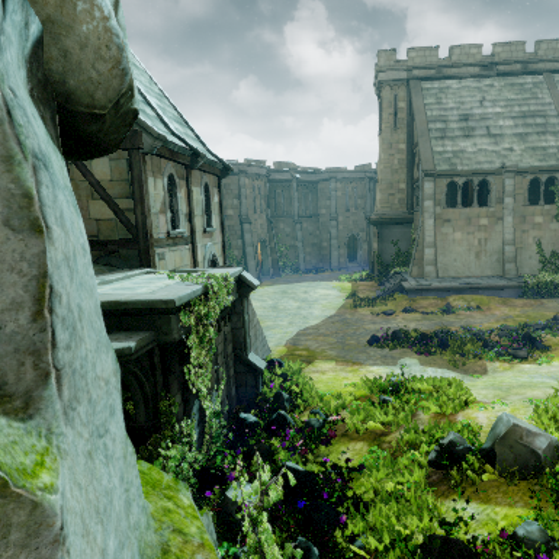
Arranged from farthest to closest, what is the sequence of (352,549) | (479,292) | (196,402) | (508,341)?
(479,292), (508,341), (196,402), (352,549)

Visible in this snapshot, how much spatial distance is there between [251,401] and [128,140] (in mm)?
7882

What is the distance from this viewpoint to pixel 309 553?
5.86 m

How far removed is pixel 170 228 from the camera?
15753 mm

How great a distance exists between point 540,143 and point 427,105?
794 cm

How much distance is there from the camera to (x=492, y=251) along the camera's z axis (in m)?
28.5

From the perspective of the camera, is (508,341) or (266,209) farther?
(266,209)

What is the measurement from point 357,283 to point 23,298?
32219 millimetres

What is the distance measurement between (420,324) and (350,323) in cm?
341

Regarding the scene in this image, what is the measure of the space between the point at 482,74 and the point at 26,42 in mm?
36100

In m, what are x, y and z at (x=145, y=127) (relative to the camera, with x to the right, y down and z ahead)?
(-3.60, -4.17, 13.42)

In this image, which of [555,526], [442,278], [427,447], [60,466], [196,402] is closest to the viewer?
[60,466]

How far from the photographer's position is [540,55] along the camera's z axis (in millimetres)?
32038

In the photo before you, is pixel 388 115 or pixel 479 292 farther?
pixel 388 115

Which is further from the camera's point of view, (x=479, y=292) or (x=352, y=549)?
(x=479, y=292)

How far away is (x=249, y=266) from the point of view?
41.2m

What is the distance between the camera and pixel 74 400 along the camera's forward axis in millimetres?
2905

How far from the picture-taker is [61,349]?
277cm

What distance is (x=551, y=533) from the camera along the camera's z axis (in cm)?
497

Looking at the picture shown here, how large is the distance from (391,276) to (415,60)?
51.2 feet

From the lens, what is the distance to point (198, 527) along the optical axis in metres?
4.08

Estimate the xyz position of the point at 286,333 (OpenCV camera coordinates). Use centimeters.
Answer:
(42, 251, 2137)

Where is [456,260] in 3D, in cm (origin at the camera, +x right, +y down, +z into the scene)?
(1141, -118, 2889)
